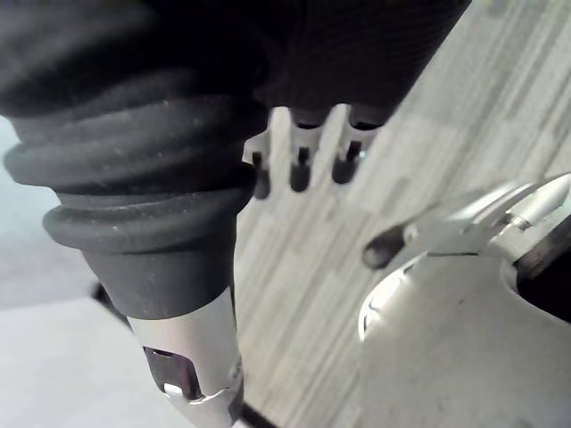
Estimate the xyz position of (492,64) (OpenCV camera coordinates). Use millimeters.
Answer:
(392, -293, 487)

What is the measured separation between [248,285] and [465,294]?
542 millimetres

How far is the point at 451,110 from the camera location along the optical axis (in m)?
0.51

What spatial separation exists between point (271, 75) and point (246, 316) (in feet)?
2.20

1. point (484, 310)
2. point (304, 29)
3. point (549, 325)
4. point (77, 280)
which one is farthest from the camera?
point (77, 280)

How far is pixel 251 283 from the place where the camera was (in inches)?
26.35

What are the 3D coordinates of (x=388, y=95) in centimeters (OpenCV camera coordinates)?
(3.5, -4.0, 8.5)

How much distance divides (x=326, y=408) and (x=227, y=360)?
630 mm

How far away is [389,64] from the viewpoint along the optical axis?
0.234 feet

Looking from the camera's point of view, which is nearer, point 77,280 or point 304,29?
point 304,29

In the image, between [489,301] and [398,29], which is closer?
[398,29]

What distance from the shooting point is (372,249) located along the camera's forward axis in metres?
0.56

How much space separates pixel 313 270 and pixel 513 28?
0.59m

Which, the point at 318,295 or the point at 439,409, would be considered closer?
the point at 439,409

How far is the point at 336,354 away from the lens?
588mm

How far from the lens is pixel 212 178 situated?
0.06m

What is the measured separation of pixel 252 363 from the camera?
0.67 m

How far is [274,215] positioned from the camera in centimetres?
64.9

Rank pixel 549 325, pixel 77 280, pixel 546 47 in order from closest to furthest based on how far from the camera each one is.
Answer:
pixel 549 325
pixel 546 47
pixel 77 280

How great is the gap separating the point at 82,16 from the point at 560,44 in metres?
0.72

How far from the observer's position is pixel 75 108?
44 millimetres

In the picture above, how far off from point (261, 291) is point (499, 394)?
0.56 metres

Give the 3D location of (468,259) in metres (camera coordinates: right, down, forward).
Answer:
(0.152, 0.027, 0.214)
